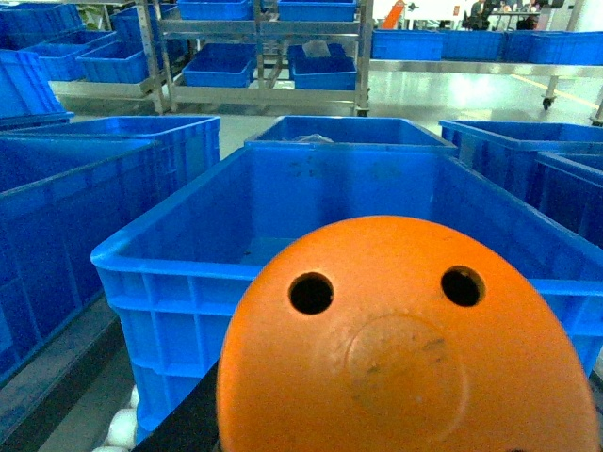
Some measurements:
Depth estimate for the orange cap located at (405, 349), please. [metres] 0.065m
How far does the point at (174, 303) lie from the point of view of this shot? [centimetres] 21.9cm
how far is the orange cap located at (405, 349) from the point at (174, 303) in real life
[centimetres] 18.1cm
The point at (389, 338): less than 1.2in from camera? no
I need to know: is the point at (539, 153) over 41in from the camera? no
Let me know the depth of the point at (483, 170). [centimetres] 74.5cm
